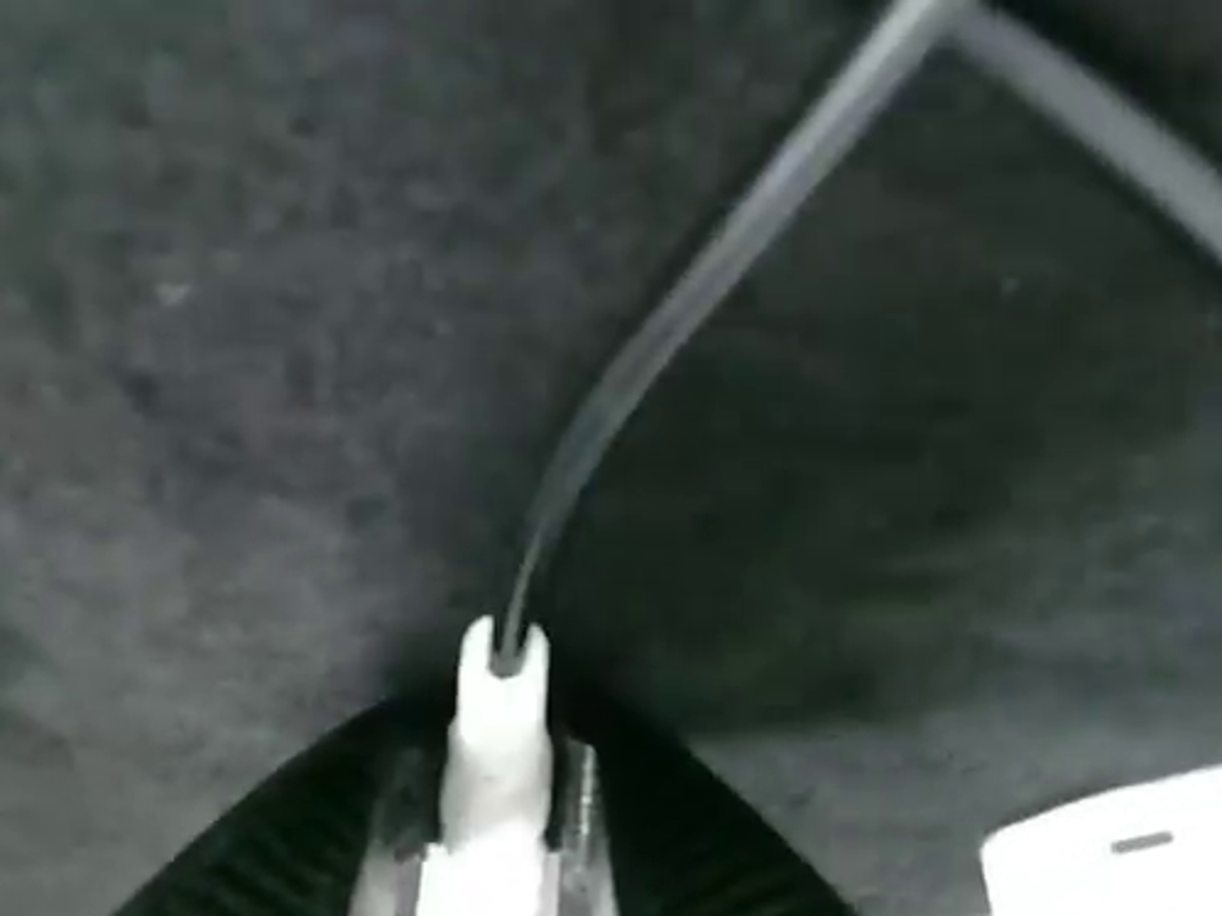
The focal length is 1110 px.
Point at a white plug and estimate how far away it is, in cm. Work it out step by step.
Location: (493, 846)
Endpoints: (441, 787), (553, 796)
Span in pixels = √((553 - 441)² + (796 - 787)²) = 112 px
Physical span ≈ 1.2 cm
Depth = focal length × physical span / span in pixels = 1110 × 1.2 / 112 = 11.9 cm
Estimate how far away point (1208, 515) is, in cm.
8.7
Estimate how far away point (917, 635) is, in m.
0.103
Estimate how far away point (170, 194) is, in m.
0.066
